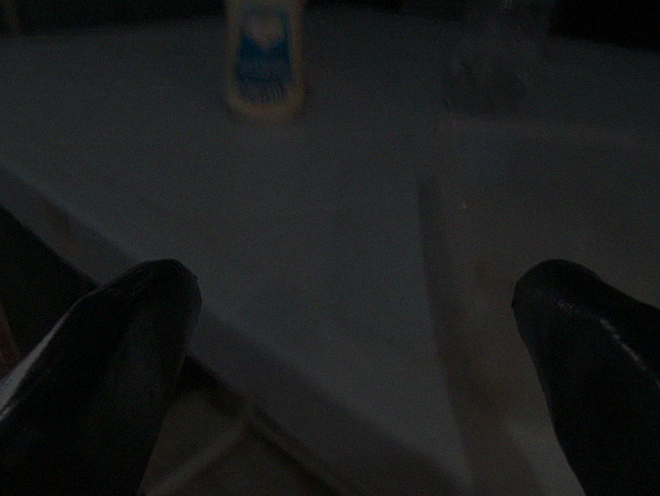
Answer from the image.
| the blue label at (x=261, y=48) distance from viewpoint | 0.34 m |
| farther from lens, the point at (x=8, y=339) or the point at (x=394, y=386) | the point at (x=8, y=339) |
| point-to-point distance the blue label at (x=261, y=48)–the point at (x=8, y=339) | 0.59 m |
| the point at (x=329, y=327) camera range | 0.20 m |
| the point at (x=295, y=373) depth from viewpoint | 0.18 m |
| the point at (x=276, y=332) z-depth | 0.19 m |
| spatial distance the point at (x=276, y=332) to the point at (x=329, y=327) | 0.02 m |
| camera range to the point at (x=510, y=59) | 0.38 m |
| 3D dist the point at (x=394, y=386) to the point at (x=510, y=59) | 0.30 m |
